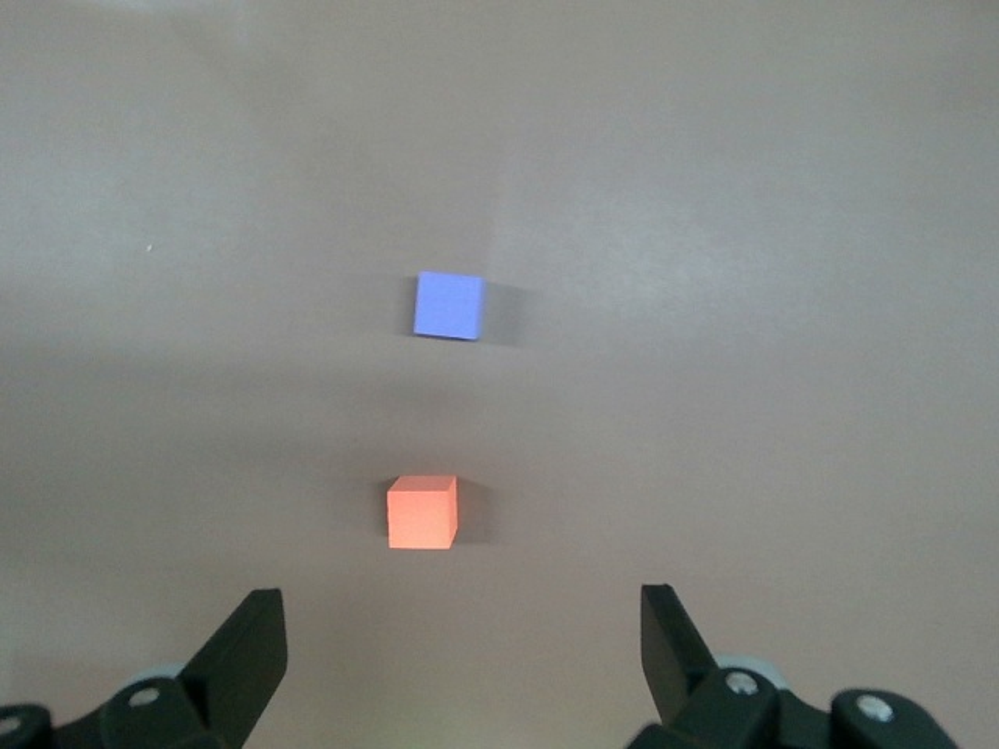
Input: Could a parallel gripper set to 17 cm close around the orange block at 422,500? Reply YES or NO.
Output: YES.
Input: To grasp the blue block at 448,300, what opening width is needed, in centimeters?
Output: ~6.3 cm.
